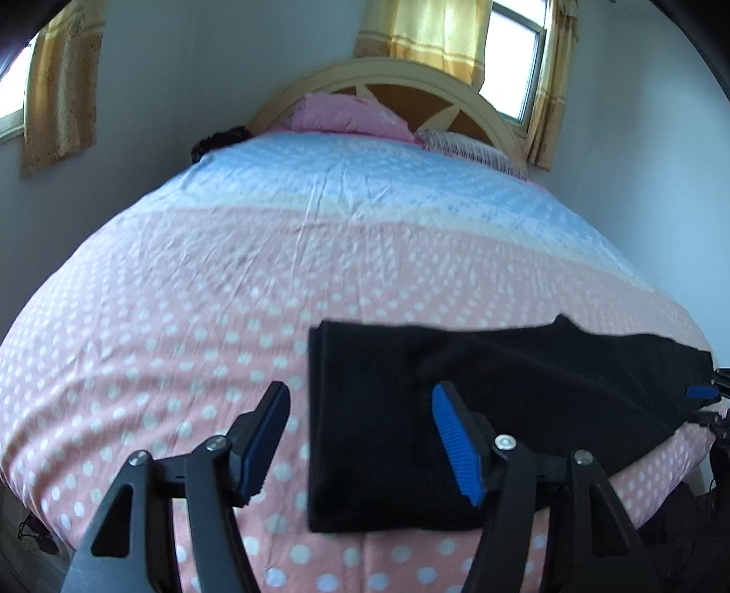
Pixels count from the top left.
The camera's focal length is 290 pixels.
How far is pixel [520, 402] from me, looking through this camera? 6.5 inches
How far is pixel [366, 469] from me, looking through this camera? 4.7 inches
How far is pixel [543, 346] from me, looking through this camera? 8.5 inches
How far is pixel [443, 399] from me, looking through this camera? 4.0 inches
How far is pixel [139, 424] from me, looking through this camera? 4.6 inches
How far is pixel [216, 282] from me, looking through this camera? 9.0 inches
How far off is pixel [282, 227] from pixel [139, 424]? 10.5 inches
